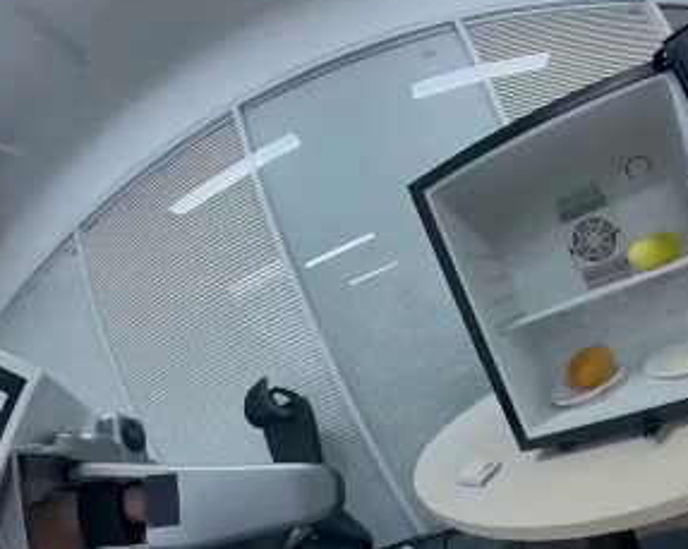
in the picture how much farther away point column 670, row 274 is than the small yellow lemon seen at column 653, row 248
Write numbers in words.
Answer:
Seven centimetres
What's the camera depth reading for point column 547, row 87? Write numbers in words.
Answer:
One hundred forty-nine centimetres
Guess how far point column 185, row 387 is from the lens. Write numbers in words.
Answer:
One hundred seventy-nine centimetres
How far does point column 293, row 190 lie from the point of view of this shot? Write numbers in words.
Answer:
One hundred seventy-four centimetres
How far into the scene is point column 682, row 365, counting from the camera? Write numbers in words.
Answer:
Thirty-four centimetres
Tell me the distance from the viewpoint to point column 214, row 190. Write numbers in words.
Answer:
One hundred eighty-seven centimetres
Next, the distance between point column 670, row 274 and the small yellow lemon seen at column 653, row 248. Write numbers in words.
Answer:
Fifteen centimetres
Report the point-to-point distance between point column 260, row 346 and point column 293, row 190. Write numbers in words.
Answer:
Sixty-eight centimetres
